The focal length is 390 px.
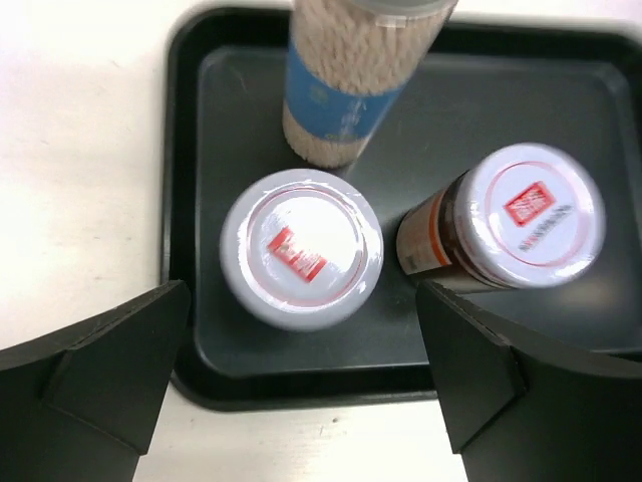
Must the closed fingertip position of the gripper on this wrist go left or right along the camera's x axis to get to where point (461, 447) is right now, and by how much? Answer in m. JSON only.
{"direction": "right", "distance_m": 0.045}

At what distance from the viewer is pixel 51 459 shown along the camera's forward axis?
77 mm

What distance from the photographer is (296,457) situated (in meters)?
0.225

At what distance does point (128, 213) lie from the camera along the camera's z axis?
0.770ft

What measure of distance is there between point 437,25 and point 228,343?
18.8cm

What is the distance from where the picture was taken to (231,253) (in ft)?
0.474

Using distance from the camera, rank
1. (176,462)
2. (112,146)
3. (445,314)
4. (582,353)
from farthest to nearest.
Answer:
(112,146) > (176,462) > (445,314) > (582,353)

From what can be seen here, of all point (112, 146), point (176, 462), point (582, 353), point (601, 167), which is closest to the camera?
point (582, 353)

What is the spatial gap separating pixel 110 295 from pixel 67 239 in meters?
0.042

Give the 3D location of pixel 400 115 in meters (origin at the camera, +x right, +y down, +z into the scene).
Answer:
(0.060, -0.090, 0.269)

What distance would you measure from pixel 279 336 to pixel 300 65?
148 mm

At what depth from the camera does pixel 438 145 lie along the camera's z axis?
10.58 inches

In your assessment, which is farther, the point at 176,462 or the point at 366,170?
the point at 366,170

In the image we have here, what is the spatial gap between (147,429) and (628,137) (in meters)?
0.359

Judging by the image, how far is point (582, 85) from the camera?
11.48 inches

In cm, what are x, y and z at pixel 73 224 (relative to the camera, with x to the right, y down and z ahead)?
(-14.2, -1.3, 22.9)

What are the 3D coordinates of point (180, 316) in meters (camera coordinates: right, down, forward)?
(-0.050, 0.026, 0.145)

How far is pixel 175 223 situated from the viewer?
219 millimetres

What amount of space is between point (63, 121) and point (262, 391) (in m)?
0.203

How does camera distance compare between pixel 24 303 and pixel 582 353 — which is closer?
pixel 582 353

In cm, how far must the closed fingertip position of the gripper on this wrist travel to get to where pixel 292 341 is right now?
9.4

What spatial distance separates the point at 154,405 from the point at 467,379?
0.308 feet

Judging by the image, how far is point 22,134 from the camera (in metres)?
0.234

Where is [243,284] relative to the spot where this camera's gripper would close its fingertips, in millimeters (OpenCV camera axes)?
(-21, -3, -6)

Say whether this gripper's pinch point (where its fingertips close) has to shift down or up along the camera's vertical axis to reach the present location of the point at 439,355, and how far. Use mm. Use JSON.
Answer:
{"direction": "down", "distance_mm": 18}

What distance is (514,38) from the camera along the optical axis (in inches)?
10.57
